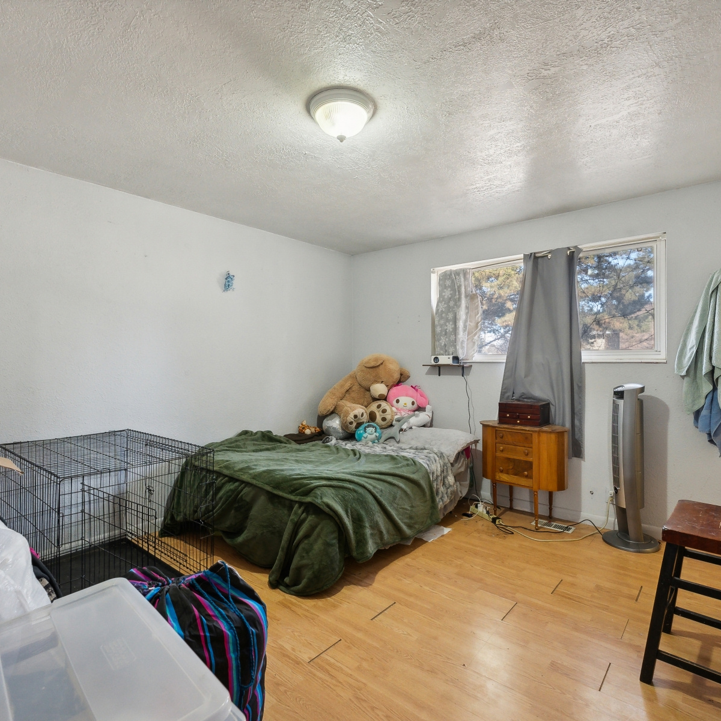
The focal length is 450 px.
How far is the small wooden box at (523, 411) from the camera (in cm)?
332.0
